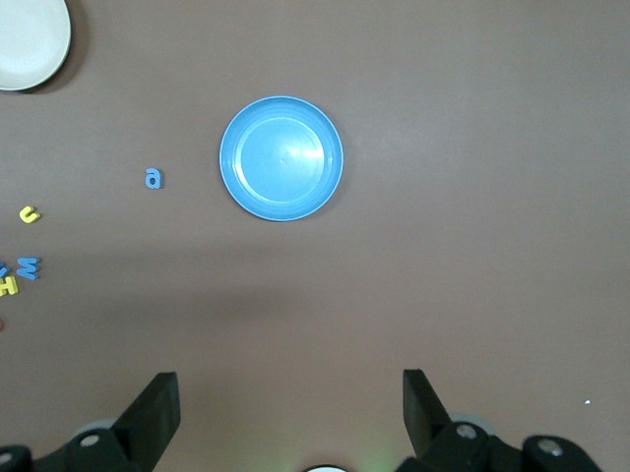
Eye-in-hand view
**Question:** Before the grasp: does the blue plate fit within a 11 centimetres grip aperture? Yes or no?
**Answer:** no

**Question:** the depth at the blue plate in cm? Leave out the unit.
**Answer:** 62.5

